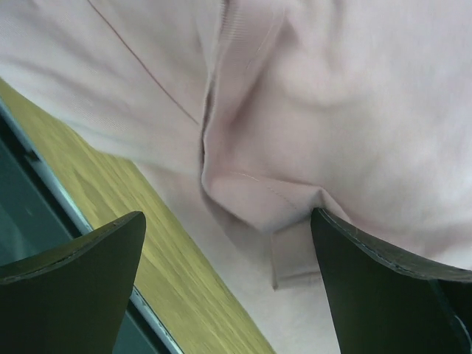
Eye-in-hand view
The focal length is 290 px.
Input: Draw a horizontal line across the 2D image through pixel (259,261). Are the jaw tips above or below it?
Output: above
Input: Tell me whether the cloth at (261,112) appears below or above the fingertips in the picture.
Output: above
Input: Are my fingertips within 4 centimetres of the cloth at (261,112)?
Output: no
